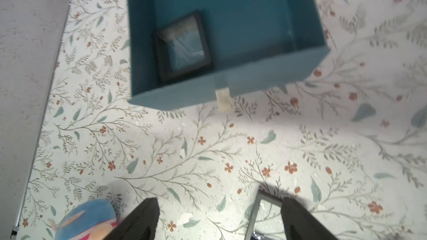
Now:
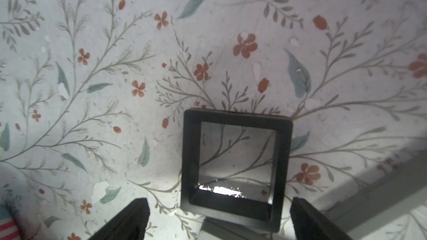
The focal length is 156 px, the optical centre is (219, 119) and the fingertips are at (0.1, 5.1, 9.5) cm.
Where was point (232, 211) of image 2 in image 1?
out of view
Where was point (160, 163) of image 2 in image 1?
[230, 213]
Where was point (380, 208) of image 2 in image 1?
out of view
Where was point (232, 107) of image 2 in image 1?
[279, 195]
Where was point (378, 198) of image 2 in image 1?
out of view
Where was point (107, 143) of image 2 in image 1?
[200, 191]
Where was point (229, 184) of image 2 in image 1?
[270, 239]
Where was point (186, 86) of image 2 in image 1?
[256, 176]
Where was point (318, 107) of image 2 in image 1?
[324, 210]
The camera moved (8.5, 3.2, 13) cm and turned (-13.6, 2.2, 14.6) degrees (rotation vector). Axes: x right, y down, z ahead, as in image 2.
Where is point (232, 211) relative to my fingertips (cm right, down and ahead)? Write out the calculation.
Same point in image 1: out of view, so can't triangulate
Estimated depth: about 11.3 cm
Right of the camera: about 1.0 cm
Down from the camera: about 6.2 cm
Offset = (right, down, depth) - fingertips = (1.0, 6.2, 11.3) - (0.1, 5.1, 9.5) = (0.9, 1.1, 1.8) cm
Would closing now pinch that exact spot? no
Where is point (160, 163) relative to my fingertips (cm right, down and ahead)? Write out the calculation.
Same point in image 1: (230, 213)
Lens distortion: small
Without the rotation = (230, 213) rotated by (13.6, -2.2, -14.6) degrees = (240, 164)
Shift in x = 240 - 160 = 80 px
Pixels from centre = 240 - 219 = 21 px
Depth = (focal length * move right - pixels from centre * move ahead) / shift = (156 * 8.5 - 21 * 13) / 80 = (1326 - 273) / 80 = 1053 / 80 = 13.2 cm
Right of the camera: about -5.0 cm
Down from the camera: about 3.5 cm
Offset = (right, down, depth) - fingertips = (-5.0, 3.5, 13.2) - (0.1, 5.1, 9.5) = (-5.1, -1.6, 3.7) cm
Would closing now pinch that exact spot? no
